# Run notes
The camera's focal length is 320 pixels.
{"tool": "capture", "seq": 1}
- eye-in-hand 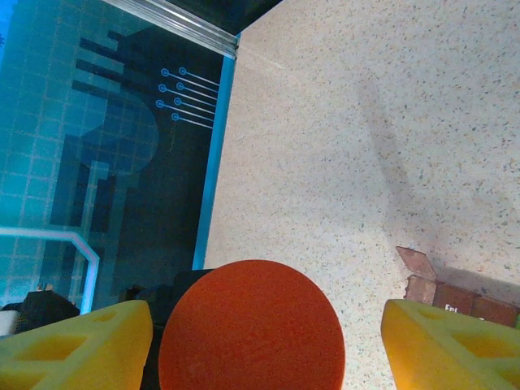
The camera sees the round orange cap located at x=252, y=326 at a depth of 84 mm.
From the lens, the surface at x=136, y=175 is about 685 mm away.
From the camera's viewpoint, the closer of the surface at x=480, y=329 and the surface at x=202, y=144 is the surface at x=480, y=329.
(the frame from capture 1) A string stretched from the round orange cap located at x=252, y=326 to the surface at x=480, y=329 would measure 53 mm.
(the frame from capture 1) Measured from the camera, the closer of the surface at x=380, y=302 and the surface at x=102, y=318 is the surface at x=102, y=318.
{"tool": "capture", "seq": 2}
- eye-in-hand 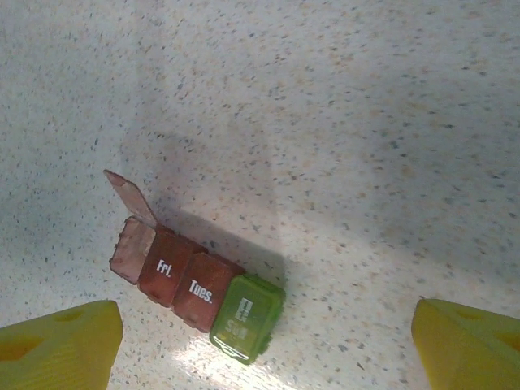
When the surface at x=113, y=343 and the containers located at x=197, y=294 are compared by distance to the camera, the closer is the surface at x=113, y=343.
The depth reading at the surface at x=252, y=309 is 165 mm.
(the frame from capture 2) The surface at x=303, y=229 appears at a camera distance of 186 mm.
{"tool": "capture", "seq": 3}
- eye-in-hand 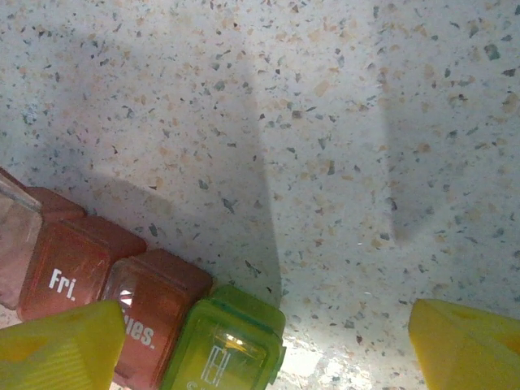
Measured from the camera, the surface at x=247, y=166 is 110 mm away.
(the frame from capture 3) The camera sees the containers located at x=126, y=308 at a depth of 98 mm.
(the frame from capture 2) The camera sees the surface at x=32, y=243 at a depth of 267 mm.
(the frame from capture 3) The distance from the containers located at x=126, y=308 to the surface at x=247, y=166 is 59 mm.
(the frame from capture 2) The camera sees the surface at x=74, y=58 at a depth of 281 mm.
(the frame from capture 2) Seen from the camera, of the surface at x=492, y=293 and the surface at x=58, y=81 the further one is the surface at x=58, y=81.
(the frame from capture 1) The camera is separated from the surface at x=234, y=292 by 88 mm.
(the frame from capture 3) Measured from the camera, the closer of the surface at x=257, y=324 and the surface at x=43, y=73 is the surface at x=257, y=324.
